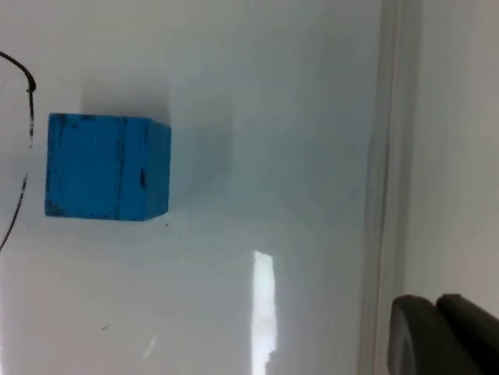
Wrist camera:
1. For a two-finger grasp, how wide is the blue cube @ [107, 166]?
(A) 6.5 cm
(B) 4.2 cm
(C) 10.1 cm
(A)
